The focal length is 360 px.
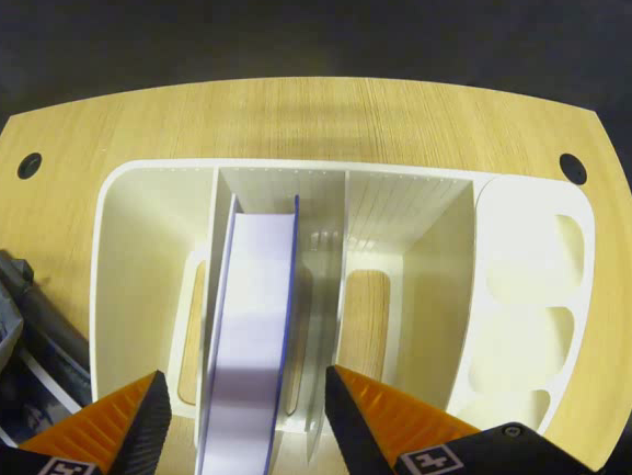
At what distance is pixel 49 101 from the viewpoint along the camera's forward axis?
422mm

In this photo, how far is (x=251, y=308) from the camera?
0.444ft

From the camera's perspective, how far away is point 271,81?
18.10 inches

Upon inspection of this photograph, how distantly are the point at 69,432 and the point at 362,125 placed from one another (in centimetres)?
45.4

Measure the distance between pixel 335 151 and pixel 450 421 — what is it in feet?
1.236

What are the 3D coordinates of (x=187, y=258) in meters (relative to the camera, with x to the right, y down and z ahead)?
(-0.135, 0.026, 0.359)

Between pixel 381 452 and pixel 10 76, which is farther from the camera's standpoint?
pixel 10 76

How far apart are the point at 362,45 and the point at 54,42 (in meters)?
0.385

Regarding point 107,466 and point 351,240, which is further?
point 351,240

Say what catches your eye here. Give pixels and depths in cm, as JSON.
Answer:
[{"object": "book", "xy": [246, 346], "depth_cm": 13.0}, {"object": "white bookshelf", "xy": [142, 269], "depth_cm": 28.1}]

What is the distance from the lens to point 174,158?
0.421 m

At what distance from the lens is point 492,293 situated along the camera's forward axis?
199mm

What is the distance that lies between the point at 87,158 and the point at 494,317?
526 millimetres

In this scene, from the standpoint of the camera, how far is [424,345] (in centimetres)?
26.6

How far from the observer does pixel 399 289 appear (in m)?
0.352

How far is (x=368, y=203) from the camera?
9.72 inches

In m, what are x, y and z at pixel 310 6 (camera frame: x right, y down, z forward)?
(0.012, -0.270, 0.296)

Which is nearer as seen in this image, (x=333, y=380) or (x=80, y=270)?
(x=333, y=380)
